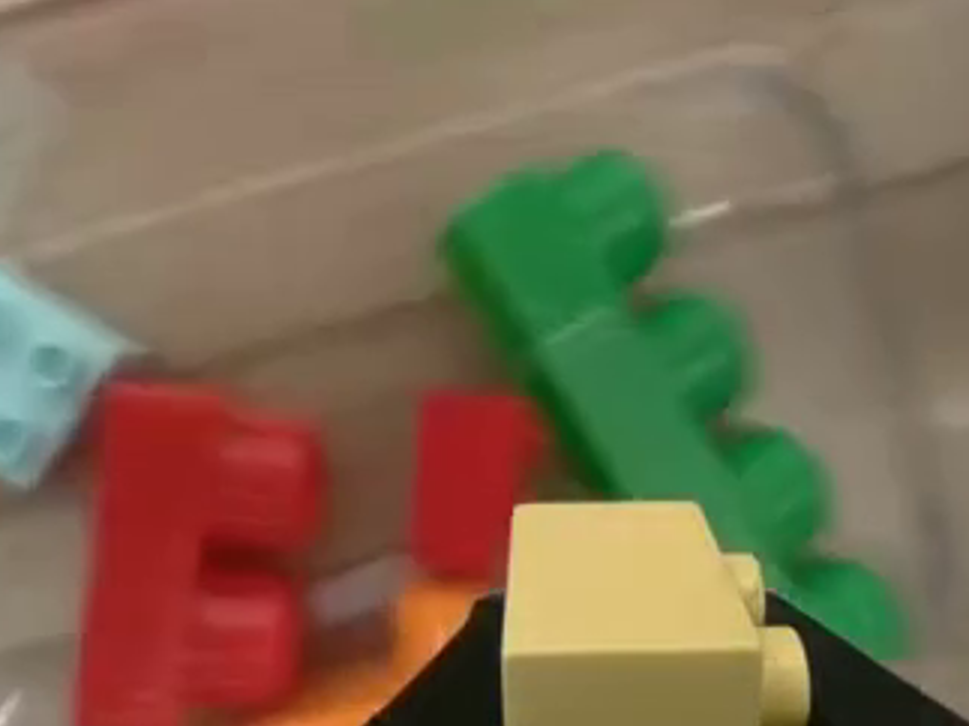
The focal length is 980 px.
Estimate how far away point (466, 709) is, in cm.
7.7
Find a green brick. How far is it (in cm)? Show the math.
Location: (634, 367)
Edges: (589, 484), (746, 389)
Size in the image = sqrt((746 - 589)^2 + (484 - 389)^2) = 184 px
Physical size: about 3.6 cm
Distance = focal length * physical size / size in the image = 980 * 3.6 / 184 = 19.2 cm
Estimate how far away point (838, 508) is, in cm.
22.2
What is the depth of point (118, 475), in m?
0.17
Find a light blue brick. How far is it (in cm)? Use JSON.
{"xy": [7, 361], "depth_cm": 17.9}
